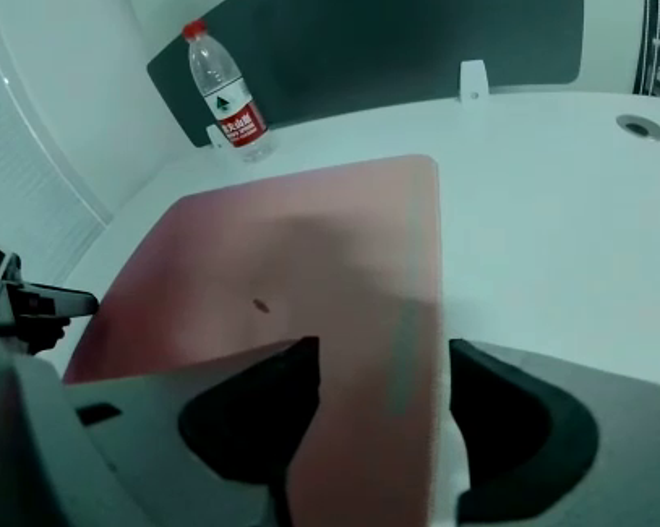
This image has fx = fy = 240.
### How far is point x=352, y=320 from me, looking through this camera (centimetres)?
About 15.3 cm from the camera.

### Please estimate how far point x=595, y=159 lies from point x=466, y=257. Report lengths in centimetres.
approx 16.9 cm

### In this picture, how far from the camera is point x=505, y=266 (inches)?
Approximately 5.0 in.

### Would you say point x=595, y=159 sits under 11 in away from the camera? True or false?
true

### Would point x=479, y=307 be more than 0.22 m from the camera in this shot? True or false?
false

